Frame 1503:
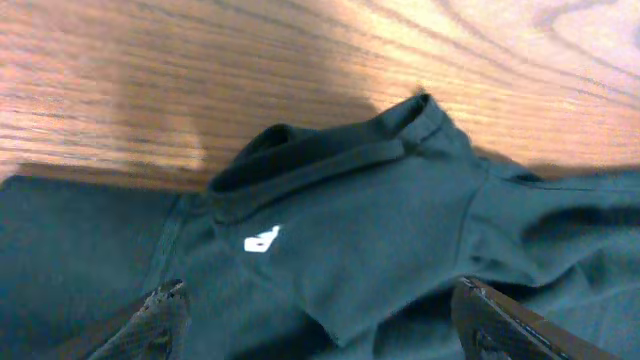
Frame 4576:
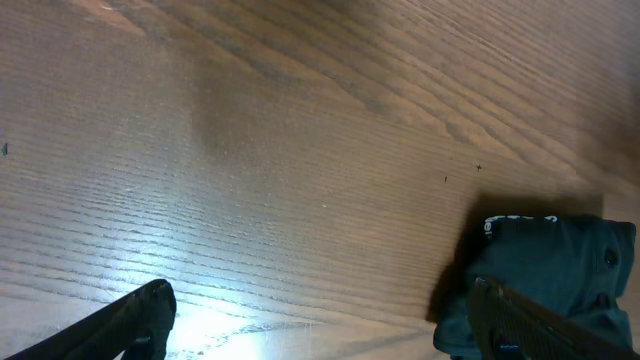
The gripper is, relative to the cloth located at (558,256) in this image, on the left.
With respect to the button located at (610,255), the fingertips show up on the left side of the frame.
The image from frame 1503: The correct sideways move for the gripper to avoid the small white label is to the right.
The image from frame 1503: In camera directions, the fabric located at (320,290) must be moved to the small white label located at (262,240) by 28 mm to the left, 27 mm up and 8 mm back.
